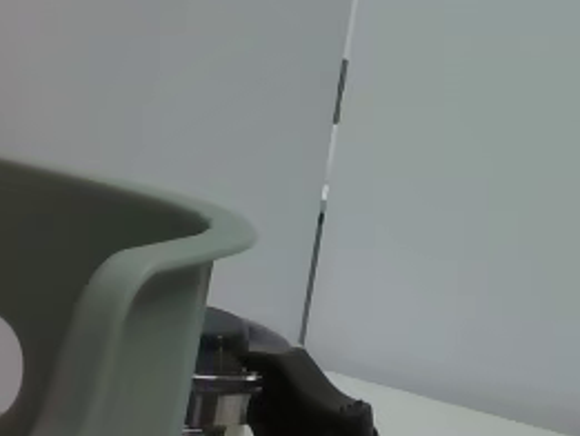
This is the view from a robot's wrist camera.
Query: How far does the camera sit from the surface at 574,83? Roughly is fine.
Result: 818mm
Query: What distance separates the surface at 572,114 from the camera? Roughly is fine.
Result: 821mm
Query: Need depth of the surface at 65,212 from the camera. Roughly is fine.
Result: 323mm
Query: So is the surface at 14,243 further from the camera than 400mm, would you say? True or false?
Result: False
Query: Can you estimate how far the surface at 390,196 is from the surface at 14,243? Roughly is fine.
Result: 556mm
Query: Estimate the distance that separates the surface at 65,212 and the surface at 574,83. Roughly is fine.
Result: 550mm
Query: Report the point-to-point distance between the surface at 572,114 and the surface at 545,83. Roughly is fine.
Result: 25mm
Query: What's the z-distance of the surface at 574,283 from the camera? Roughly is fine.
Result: 836mm
